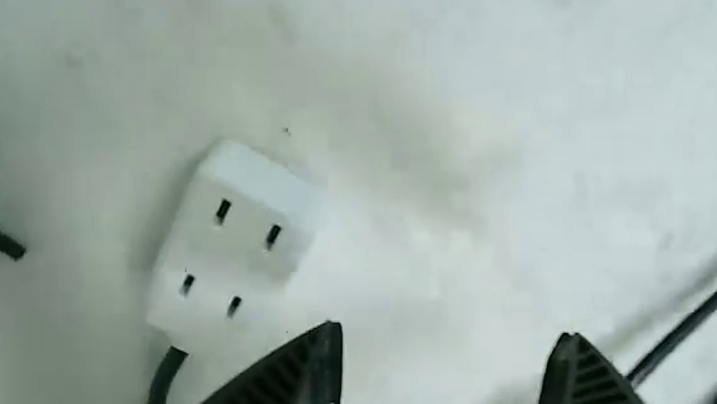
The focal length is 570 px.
Looking through the camera, the white plug @ 246,221 is about 14.0 centimeters away.
The span of the white plug @ 246,221 from edge to edge is 3.1 centimeters.
